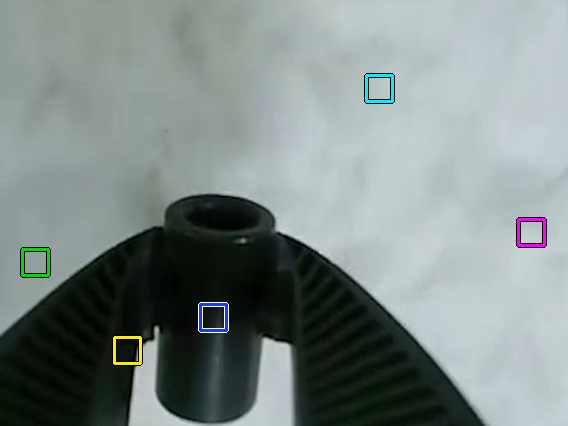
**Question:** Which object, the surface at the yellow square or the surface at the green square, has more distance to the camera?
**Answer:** surface at the green square

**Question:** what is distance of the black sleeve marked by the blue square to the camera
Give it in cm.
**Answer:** 11.9

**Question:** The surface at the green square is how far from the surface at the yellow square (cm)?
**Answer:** 3.9

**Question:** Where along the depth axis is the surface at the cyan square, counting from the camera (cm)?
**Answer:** 13.7

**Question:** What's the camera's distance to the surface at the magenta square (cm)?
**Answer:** 14.8

